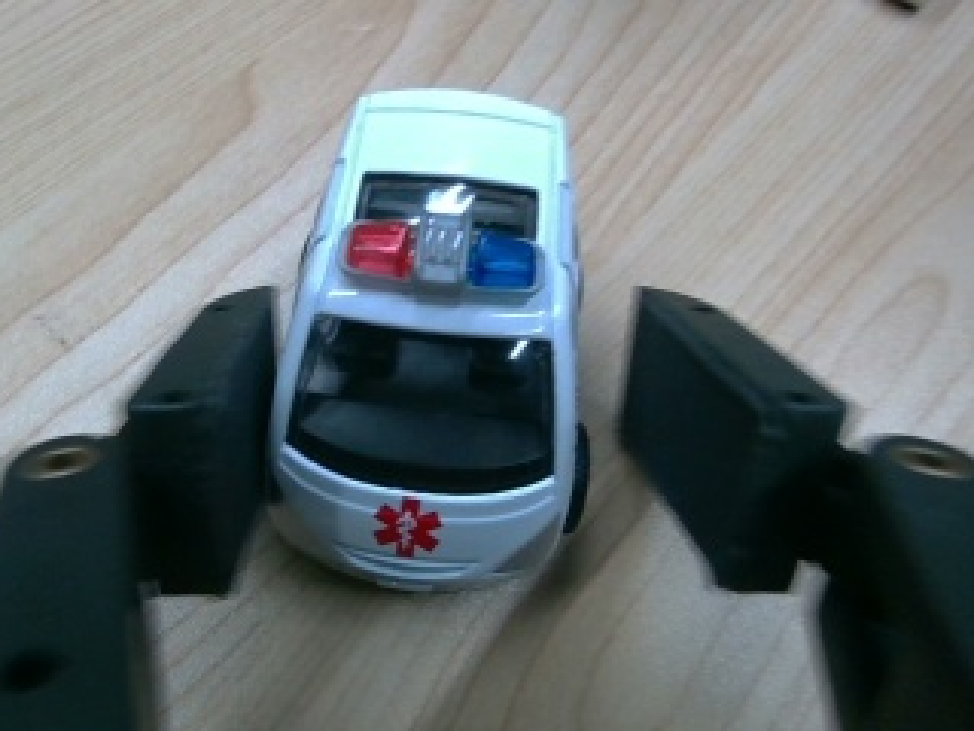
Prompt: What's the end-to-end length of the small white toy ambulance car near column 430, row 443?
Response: ~68 mm

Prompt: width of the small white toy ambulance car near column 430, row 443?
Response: ~36 mm

